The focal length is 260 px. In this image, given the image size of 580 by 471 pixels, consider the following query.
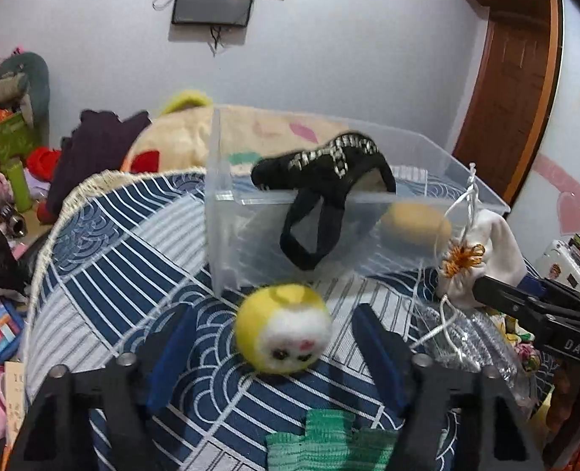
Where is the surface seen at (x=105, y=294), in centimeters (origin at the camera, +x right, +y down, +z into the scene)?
(-12.4, 3.9, 14.0)

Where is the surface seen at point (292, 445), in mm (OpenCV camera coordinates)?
(3, 91, 85)

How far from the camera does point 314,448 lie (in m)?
0.08

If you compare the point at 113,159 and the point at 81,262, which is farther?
the point at 113,159

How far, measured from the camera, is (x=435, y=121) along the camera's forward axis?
1.77 m

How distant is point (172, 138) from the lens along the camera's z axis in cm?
53.9

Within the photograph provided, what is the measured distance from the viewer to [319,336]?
0.11 meters

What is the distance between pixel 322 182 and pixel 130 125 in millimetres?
698

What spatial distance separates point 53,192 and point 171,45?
3.494ft

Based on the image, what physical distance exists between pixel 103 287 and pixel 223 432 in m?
0.12

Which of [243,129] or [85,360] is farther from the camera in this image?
[243,129]

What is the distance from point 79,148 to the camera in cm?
44.6

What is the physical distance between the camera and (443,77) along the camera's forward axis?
4.973 ft

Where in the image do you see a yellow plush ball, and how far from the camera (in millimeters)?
[284,329], 106 millimeters

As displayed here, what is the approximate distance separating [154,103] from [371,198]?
4.822 ft

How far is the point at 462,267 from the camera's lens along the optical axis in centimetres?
14.5

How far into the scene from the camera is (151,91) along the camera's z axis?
1.11 m

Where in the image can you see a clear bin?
(228, 229)

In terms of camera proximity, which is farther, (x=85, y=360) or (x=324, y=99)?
(x=324, y=99)

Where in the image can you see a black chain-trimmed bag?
(329, 166)
